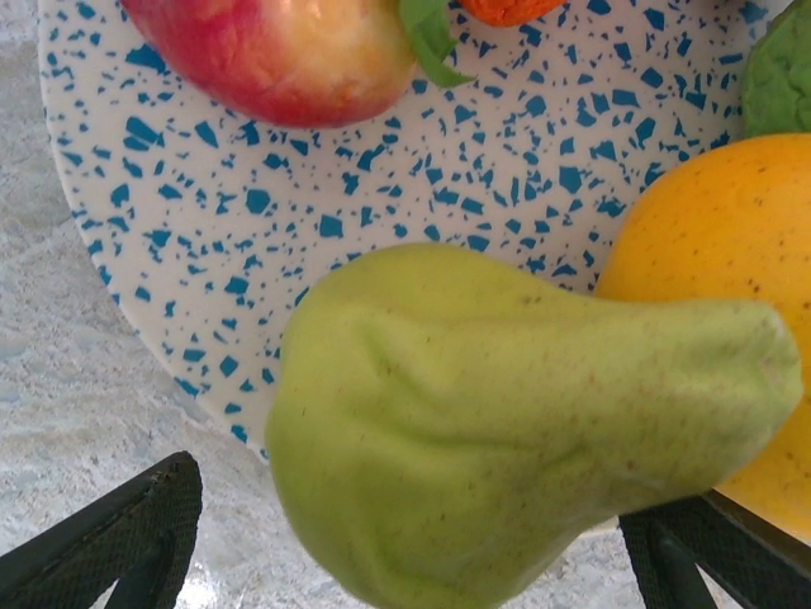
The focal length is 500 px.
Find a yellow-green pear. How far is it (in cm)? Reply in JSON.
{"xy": [507, 419], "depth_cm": 6.4}
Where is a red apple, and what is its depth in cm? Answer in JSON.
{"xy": [273, 51], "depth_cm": 8.8}
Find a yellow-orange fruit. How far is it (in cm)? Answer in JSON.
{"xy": [722, 254], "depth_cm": 8.2}
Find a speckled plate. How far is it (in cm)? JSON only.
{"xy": [445, 176], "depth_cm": 13.5}
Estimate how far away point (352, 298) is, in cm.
8.2
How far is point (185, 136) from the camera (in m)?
0.127
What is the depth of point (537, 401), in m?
0.060
